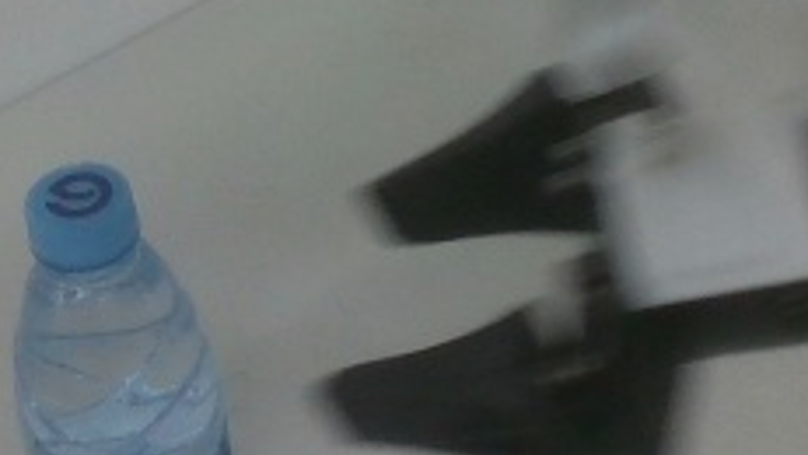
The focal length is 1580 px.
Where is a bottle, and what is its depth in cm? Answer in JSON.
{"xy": [117, 390], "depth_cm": 47.7}
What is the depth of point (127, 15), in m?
0.806
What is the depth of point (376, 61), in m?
0.779
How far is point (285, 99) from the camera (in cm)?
76.4
